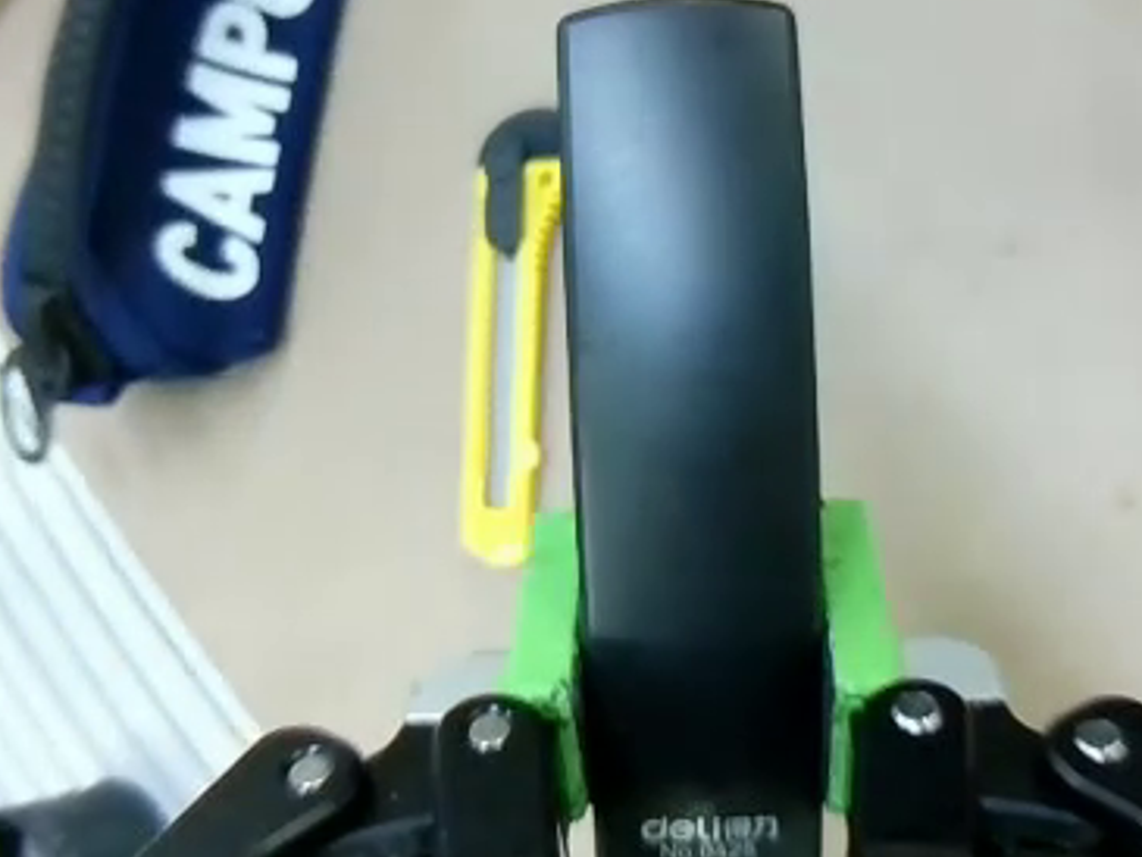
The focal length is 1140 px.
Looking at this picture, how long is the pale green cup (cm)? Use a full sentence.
I'd need a view that shows the pale green cup, and this one doesn't.
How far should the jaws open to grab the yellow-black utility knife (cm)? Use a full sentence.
The width of the yellow-black utility knife is 2.6 cm.
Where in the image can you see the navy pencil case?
(198, 117)
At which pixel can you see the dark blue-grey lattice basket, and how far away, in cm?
This image doesn't seem to have a dark blue-grey lattice basket in it.
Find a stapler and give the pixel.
(689, 373)
